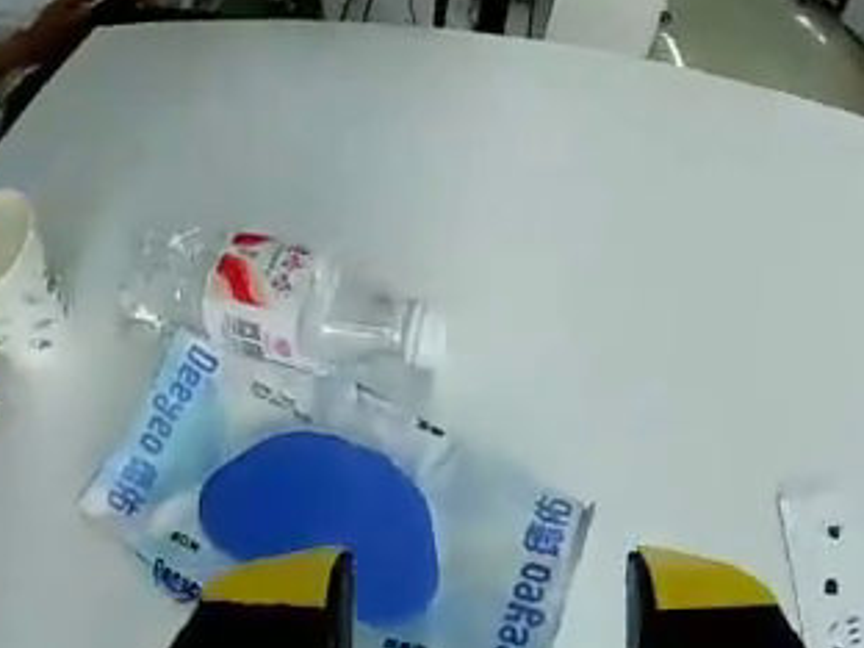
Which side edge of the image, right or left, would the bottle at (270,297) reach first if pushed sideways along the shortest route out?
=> left
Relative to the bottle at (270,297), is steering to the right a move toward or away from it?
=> away from
